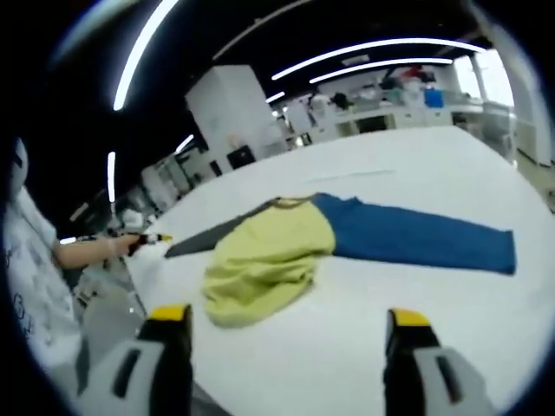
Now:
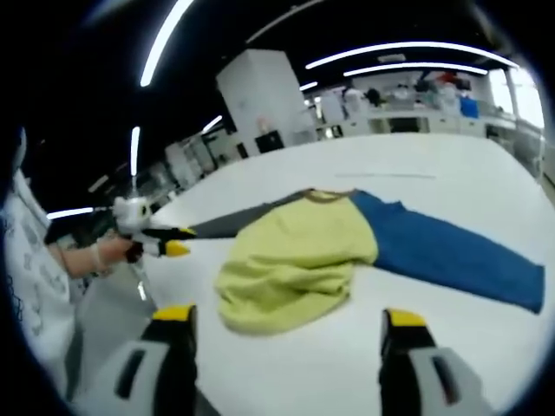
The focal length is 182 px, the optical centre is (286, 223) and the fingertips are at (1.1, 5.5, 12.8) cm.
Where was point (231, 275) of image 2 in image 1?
[213, 278]
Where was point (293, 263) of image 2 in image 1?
[263, 261]
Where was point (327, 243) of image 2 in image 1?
[291, 241]
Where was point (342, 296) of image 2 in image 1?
[305, 283]
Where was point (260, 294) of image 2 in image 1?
[238, 290]
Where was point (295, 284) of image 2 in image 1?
[266, 278]
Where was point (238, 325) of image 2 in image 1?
[222, 320]
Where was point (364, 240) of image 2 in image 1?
[323, 235]
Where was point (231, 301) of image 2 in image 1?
[215, 300]
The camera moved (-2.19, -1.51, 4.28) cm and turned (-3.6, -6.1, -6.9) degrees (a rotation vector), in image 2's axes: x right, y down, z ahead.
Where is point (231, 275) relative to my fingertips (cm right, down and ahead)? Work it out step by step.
In image 1: (213, 278)
Lens distortion: too large to triangulate
Estimated depth ≈ 24.7 cm
Right of the camera ≈ -7.9 cm
Down from the camera ≈ 7.4 cm
From the fingertips = (right, down, depth) − fingertips = (-7.9, 7.4, 24.7) − (1.1, 5.5, 12.8) = (-9.0, 1.9, 11.9) cm
Between the fingers? no
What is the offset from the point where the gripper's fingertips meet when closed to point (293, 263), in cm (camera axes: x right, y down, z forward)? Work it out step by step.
In image 1: (263, 261)
Lens distortion: small
Without the rotation = (263, 261) rotated by (3.6, 6.1, 6.9) degrees = (279, 247)
Shift in y = 247 − 263 = -16 px
Pixels from centre = 247 − 223 = 24 px
Depth = (focal length × move down − pixels from centre × move ahead) ÷ shift = (182 × (-1.51) − 24 × 4.28) ÷ (-16) = (-274.82 − 102.72) ÷ (-16) = -377.54 ÷ (-16) = 23.6 cm
Right of the camera = (x − centre x) × depth ÷ focal length = (293 − 286) × 23.6 ÷ 182 = 0.9 cm
Down from the camera = (y − centre y) × depth ÷ focal length = (263 − 223) × 23.6 ÷ 182 = 5.2 cm
From the fingertips = (right, down, depth) − fingertips = (0.9, 5.2, 23.6) − (1.1, 5.5, 12.8) = (-0.2, -0.3, 10.8) cm
Between the fingers? no
